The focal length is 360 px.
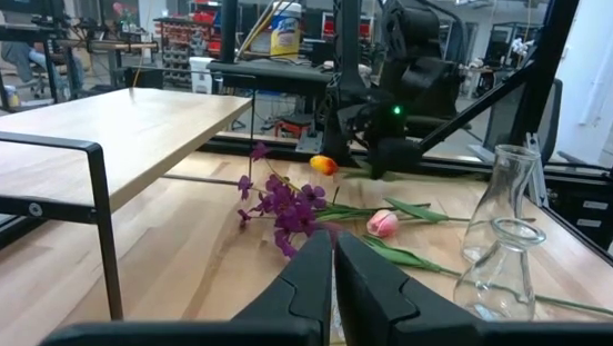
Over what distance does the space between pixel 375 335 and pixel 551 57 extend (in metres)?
0.758

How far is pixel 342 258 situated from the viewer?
8.8 centimetres

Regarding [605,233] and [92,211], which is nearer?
[92,211]

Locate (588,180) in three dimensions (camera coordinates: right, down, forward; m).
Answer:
(0.594, 0.017, 0.760)

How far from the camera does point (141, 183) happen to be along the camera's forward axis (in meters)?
0.246

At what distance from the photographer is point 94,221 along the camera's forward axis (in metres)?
0.198

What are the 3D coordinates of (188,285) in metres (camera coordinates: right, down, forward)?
(-0.121, 0.115, 0.363)

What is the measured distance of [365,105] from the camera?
1.905 ft

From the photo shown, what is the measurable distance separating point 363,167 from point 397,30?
0.259 m

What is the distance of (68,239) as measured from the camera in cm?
41.9

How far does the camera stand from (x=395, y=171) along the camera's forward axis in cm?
73.9

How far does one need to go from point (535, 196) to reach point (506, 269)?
0.413 meters

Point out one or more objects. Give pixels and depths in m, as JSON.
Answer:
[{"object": "yellow bloom", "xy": [322, 164], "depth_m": 0.686}]

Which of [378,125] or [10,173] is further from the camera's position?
[378,125]

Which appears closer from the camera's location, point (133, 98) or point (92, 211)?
point (92, 211)

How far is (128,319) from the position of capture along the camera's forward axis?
30.9 cm

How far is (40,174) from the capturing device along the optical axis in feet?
0.753

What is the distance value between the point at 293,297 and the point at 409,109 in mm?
537
